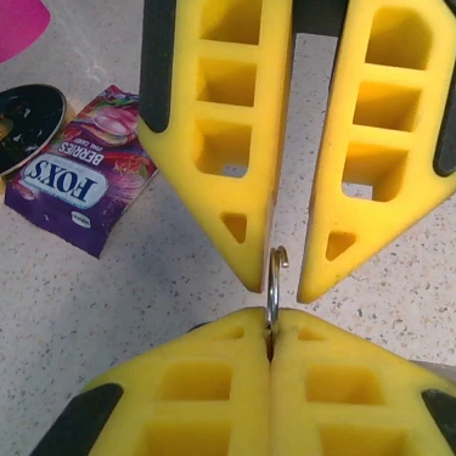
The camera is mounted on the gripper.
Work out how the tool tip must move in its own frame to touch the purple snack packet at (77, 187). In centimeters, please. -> 16.6 centimeters to the left; 12.7 centimeters down; 27.7 centimeters forward
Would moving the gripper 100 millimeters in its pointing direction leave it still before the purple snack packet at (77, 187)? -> yep
